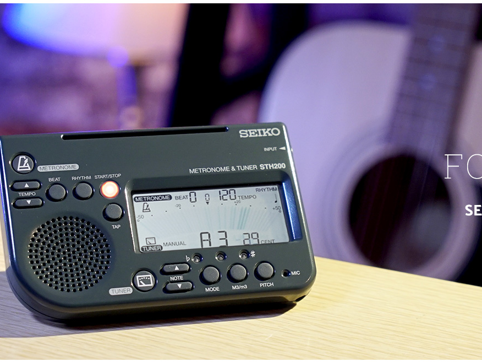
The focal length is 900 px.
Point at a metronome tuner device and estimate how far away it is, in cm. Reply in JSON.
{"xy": [153, 219], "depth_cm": 35.2}
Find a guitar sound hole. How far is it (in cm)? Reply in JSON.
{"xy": [400, 213], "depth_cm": 83.3}
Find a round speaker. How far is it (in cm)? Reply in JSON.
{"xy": [70, 254], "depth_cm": 33.7}
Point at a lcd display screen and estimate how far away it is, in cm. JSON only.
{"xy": [209, 217], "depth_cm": 35.9}
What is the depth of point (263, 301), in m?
0.351
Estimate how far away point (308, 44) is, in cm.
89.8
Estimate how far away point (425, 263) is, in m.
0.859
